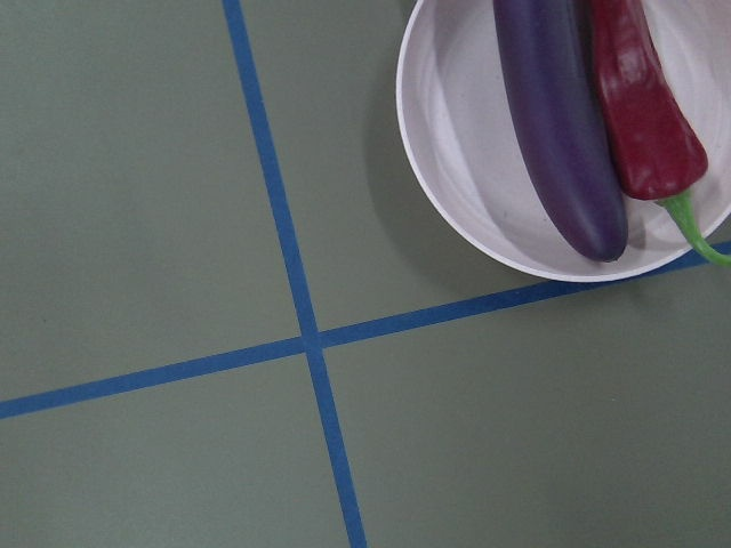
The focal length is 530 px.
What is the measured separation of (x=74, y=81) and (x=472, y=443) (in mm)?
320

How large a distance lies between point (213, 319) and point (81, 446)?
0.370 ft

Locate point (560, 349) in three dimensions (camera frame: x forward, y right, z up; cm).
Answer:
(31.6, 11.6, -4.4)

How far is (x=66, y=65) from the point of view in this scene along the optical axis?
313mm

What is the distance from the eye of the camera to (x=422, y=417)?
0.32 meters

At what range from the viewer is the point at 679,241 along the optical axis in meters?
0.29

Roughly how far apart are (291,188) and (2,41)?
193mm

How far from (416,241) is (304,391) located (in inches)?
4.41

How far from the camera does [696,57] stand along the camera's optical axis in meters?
0.30

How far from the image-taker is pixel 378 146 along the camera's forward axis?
12.31 inches

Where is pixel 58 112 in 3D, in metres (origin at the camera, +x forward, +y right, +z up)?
(0.314, -0.182, 0.097)

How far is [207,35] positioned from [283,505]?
28.4 centimetres

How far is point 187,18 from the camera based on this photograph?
0.31m

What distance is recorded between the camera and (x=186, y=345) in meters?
0.32

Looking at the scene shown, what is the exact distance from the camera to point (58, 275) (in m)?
0.32

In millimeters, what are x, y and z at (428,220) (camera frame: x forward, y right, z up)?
(314, 38, 33)

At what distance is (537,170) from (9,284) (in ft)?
1.03

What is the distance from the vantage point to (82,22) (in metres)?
0.31
